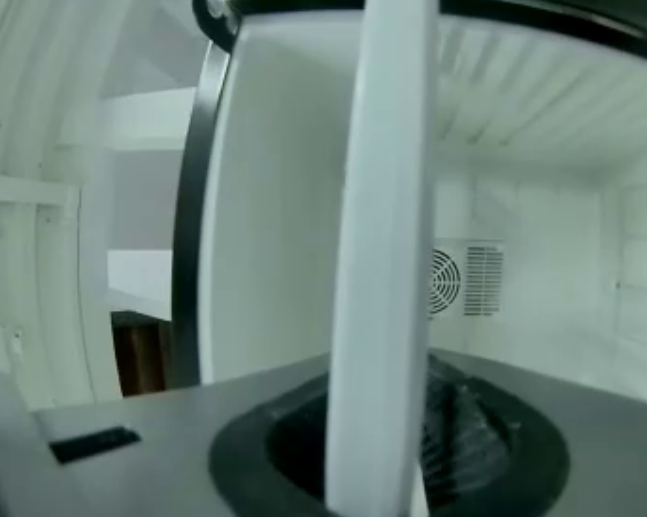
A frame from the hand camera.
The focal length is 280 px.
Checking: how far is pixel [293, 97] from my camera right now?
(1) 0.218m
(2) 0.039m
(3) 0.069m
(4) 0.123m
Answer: 1
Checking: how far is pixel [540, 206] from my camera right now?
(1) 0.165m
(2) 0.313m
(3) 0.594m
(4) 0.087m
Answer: 2
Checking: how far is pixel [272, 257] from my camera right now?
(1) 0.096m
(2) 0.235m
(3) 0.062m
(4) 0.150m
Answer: 2
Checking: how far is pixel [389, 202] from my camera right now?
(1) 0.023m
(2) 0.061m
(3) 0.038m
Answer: 2
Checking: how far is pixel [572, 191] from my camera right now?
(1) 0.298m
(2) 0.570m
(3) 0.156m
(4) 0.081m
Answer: 1
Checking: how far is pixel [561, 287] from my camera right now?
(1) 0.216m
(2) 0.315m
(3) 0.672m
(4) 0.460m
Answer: 2
